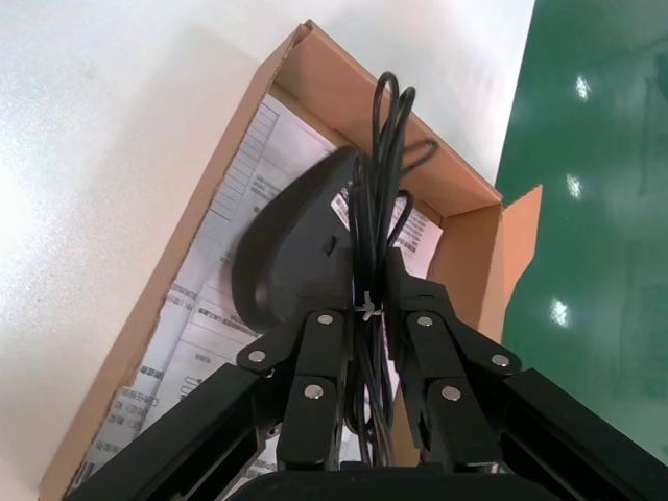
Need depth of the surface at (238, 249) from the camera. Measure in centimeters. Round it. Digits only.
23
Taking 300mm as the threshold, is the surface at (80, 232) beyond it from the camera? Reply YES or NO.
NO
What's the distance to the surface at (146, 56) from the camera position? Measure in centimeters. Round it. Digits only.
22
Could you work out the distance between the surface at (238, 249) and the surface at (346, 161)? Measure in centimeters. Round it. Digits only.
8
